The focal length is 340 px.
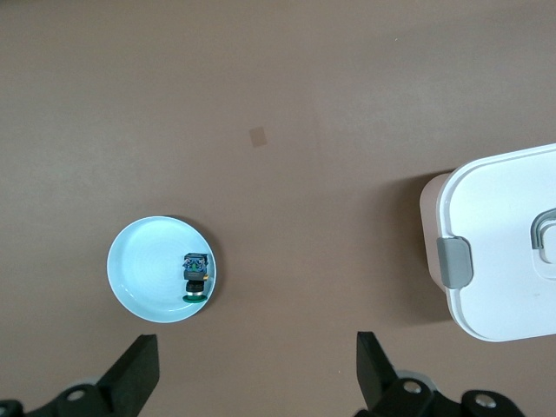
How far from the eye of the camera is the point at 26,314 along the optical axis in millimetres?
596

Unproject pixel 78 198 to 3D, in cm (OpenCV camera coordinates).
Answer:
(-34.5, -2.3, 57.1)

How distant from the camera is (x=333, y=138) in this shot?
1.800 feet

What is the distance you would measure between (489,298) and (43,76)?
74.1cm

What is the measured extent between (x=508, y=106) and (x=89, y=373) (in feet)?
2.798

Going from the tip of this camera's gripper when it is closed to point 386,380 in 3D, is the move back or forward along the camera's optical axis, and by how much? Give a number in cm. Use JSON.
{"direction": "back", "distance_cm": 5.1}

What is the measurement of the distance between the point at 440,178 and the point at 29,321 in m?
0.733

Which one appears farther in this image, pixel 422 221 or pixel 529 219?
pixel 422 221

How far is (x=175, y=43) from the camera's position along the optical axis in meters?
0.538

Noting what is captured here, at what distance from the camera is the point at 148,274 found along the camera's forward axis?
1.900 feet

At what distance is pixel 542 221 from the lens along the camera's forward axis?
39.8cm

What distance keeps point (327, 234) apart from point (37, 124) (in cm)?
51.8

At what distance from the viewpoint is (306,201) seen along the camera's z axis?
1.841 feet

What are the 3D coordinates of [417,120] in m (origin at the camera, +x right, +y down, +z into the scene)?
(0.221, -0.148, 0.542)

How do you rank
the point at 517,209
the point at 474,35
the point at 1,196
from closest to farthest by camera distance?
the point at 517,209 < the point at 474,35 < the point at 1,196

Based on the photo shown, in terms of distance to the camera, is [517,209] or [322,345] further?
[322,345]

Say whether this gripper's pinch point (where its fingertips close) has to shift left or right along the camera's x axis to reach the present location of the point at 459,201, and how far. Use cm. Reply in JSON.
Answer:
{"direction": "right", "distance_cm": 22.4}

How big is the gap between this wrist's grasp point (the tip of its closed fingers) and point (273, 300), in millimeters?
427

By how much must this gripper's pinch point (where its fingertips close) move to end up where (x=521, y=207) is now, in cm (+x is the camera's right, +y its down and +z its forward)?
(29.8, -6.8, 23.4)

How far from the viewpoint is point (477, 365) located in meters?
0.584

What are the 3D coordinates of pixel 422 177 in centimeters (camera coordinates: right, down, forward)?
(23.3, -5.7, 55.1)

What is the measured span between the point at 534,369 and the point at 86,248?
80.7 centimetres

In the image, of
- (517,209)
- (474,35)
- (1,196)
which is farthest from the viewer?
(1,196)

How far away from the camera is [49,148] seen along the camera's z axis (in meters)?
0.562

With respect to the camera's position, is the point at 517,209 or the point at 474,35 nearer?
the point at 517,209

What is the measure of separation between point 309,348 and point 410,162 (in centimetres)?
36.1

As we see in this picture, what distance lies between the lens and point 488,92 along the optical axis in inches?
21.02
